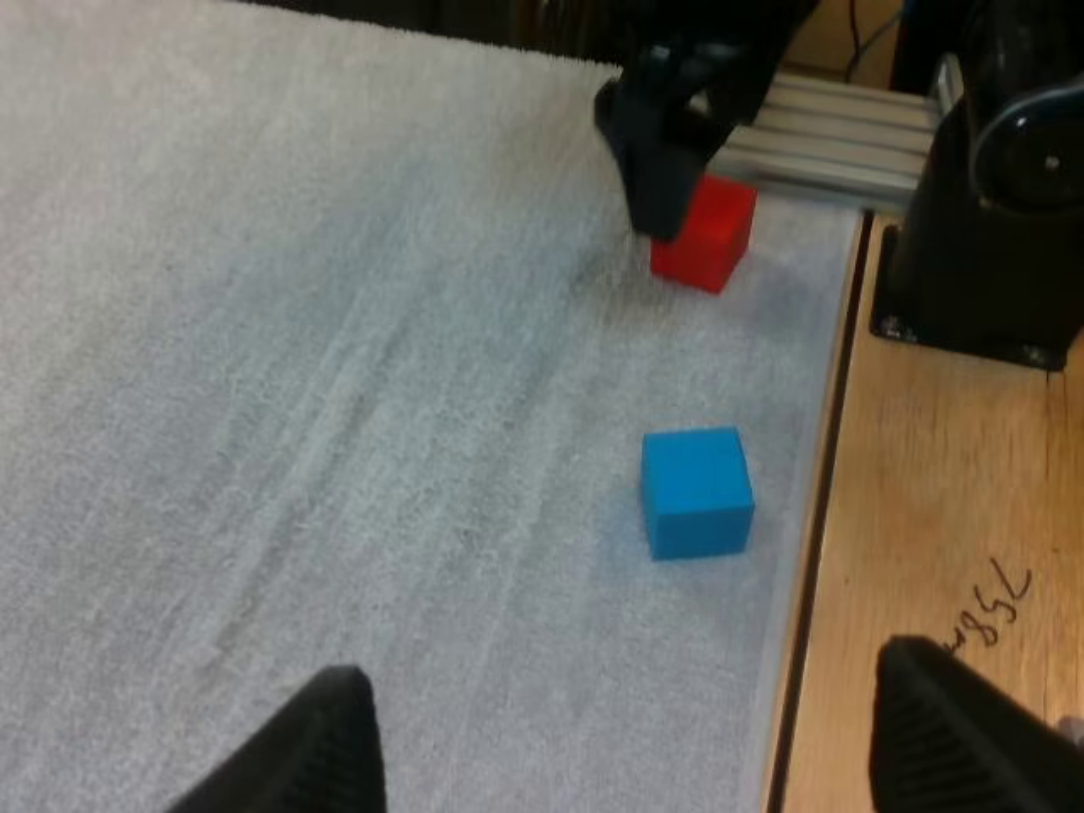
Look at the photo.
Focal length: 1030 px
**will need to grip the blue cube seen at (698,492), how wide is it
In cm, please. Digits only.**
4.6

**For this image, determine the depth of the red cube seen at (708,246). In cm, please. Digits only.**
51.2

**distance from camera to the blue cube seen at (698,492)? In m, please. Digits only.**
0.421

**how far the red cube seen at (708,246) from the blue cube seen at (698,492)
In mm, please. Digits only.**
149

